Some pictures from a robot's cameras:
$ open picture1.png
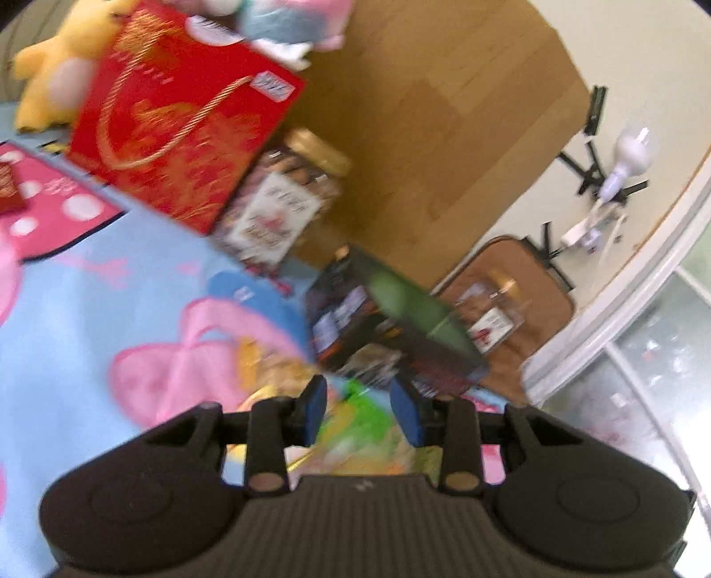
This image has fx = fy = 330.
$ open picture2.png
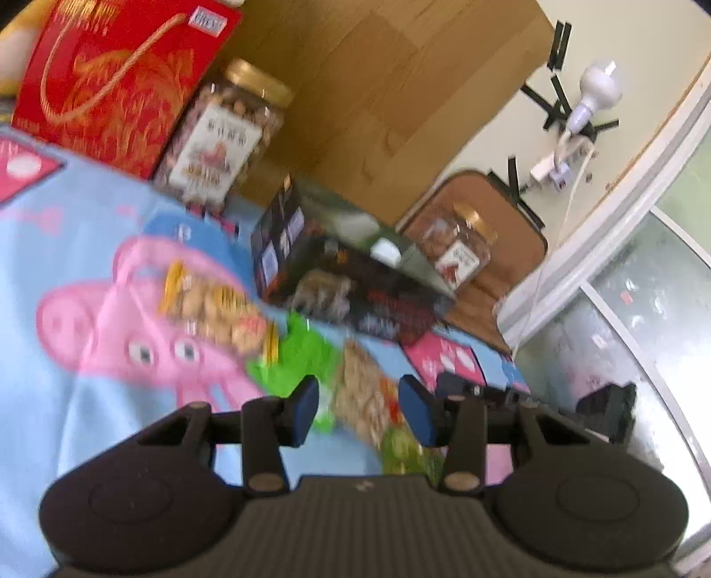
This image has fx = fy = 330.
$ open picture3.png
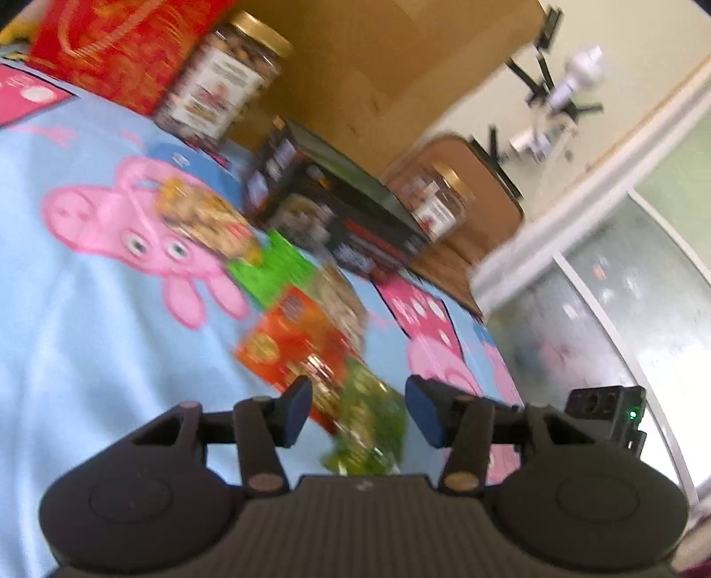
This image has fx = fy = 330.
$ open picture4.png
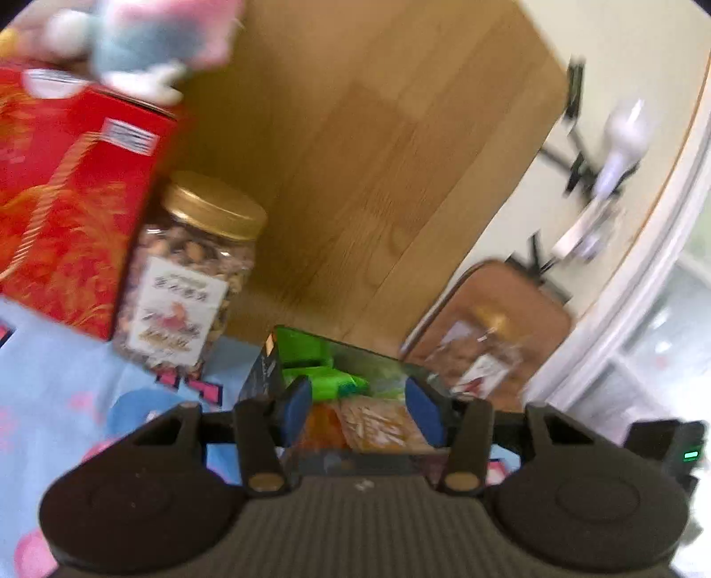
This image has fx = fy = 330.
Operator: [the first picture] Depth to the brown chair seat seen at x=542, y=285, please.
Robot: The brown chair seat seen at x=542, y=285 sits about 61.3 centimetres away.
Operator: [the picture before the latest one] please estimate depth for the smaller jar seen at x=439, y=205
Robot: Close to 50.8 centimetres.
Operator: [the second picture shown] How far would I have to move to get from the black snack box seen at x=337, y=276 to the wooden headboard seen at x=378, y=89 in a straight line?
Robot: They're about 30.2 centimetres apart.
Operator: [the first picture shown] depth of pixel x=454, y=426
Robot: Estimated at 8.4 centimetres.
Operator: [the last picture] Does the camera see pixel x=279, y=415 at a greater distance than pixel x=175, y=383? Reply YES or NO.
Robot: NO
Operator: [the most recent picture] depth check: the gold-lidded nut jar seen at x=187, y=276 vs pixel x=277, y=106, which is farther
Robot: It's pixel x=277, y=106.
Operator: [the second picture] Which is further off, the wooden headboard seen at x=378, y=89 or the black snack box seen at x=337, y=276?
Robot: The farther one is the wooden headboard.
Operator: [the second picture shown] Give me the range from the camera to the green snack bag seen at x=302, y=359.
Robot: Estimated at 22.7 centimetres.
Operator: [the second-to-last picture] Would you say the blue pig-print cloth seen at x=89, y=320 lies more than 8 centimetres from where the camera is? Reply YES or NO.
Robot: YES
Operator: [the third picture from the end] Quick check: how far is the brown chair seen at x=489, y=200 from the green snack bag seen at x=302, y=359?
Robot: They're about 48.0 centimetres apart.
